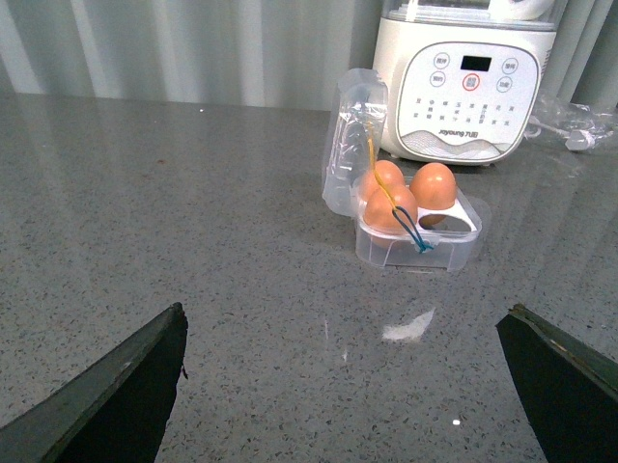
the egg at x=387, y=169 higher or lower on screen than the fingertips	higher
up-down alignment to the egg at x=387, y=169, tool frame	5 cm down
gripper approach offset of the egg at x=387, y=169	24 cm
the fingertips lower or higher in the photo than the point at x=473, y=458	higher
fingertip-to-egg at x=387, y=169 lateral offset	6 cm to the right
